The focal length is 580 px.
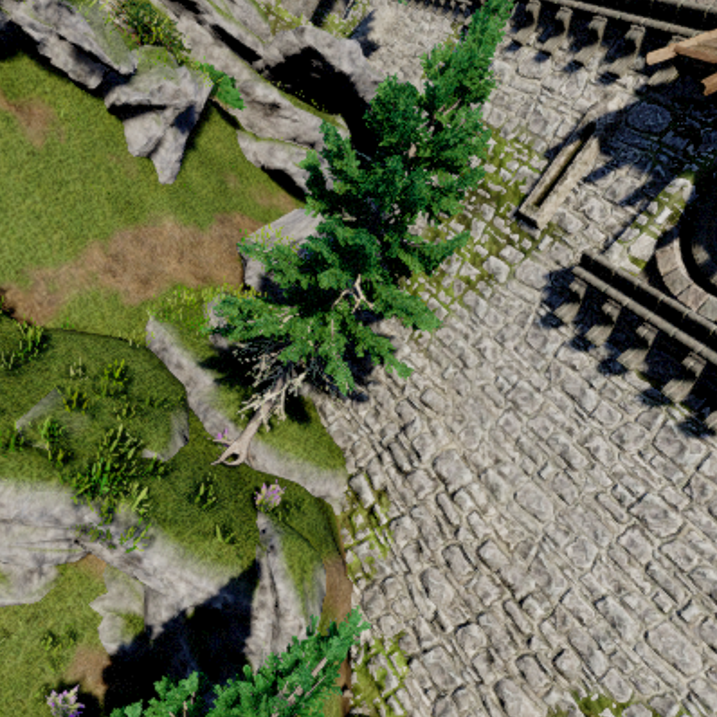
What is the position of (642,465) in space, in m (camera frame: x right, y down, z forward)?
(5.20, 2.03, 10.72)

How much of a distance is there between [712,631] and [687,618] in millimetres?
388

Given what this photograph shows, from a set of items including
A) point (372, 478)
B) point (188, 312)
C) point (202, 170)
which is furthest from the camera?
point (202, 170)

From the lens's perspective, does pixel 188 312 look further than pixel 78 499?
Yes

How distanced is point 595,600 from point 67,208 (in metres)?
16.2

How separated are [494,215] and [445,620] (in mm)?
9444

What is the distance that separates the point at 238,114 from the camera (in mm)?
23954

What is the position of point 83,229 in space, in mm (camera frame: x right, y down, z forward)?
(-7660, -3487, 16212)

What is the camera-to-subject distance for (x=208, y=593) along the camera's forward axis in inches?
400

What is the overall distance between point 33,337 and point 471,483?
10.6 meters

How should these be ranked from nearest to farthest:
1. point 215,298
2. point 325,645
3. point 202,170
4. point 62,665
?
1. point 325,645
2. point 62,665
3. point 215,298
4. point 202,170

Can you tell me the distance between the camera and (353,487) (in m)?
14.3

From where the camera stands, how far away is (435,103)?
11.5 metres

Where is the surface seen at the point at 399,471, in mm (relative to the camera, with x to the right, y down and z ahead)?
(965, 2793, 13847)

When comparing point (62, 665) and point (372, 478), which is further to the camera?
point (372, 478)

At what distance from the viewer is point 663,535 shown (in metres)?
10.2

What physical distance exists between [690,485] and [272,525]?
7.73 m

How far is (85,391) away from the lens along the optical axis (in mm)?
12466

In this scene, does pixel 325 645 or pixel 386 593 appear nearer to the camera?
pixel 325 645

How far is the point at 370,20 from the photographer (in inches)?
1589

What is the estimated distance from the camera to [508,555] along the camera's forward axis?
39.2 feet

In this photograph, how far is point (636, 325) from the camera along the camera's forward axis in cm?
1147

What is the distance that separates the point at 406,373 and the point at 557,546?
464cm
